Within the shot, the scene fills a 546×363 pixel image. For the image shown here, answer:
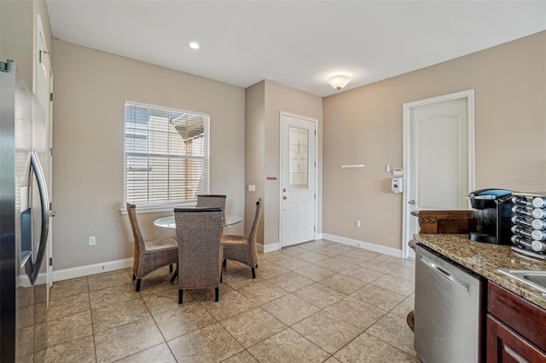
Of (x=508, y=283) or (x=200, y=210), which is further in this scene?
(x=200, y=210)

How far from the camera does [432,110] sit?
3.79 m

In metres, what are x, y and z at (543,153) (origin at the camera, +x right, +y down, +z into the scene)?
(2.93, -0.30, 2.80)

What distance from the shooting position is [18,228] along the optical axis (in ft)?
3.44

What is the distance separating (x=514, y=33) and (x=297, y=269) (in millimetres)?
3761

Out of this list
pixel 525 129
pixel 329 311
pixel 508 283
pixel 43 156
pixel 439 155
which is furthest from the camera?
pixel 439 155

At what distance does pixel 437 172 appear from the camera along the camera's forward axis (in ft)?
12.3

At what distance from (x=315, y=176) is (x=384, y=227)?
157 centimetres

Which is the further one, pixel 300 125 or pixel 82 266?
pixel 300 125

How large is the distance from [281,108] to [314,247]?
2545 millimetres

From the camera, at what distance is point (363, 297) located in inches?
109

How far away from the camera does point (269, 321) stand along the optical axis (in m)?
2.29

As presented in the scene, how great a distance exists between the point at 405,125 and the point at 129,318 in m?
4.29

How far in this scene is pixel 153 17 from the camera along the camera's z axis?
2.65m

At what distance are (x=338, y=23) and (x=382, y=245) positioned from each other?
3359mm

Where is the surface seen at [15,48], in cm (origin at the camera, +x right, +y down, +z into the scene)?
(-159, -82, 160)

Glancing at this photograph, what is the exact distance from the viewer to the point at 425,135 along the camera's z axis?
12.7 ft

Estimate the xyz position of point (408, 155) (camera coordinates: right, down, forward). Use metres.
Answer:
(2.09, -0.40, 4.00)

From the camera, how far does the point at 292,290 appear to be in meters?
2.92

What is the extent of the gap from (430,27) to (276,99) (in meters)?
2.37

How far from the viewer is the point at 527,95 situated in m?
2.93

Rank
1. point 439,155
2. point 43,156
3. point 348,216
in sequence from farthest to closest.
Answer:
point 348,216, point 439,155, point 43,156

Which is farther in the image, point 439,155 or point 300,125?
point 300,125
